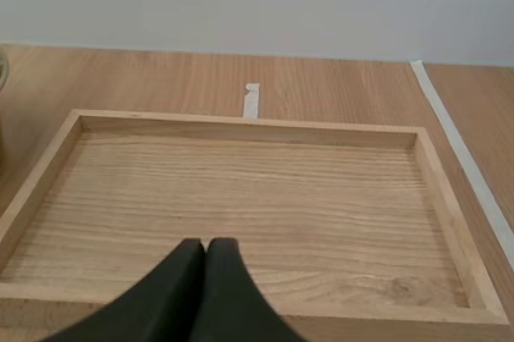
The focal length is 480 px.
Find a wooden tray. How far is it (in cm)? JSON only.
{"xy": [344, 215], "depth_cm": 28.9}
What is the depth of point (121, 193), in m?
0.298
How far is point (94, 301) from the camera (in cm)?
21.9
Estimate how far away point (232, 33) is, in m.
0.464
